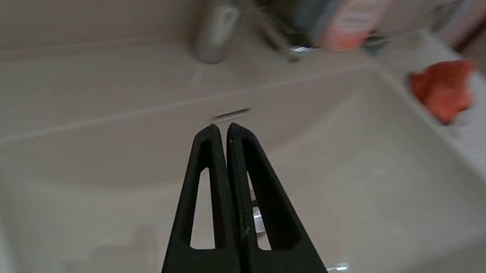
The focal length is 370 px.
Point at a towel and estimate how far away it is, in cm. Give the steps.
Location: (442, 88)
Opposite edges: (436, 62), (456, 116)
Size in pixels = sqrt((456 - 436)**2 + (116 - 62)**2) = 58 px
Actual size ~ 10.3 cm
Distance = focal length * actual size / size in pixels = 370 * 10.3 / 58 = 65.7 cm
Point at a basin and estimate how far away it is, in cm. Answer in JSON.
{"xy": [98, 199], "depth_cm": 44.3}
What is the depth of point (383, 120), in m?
0.581
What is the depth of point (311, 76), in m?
0.529
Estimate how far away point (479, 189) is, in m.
0.504
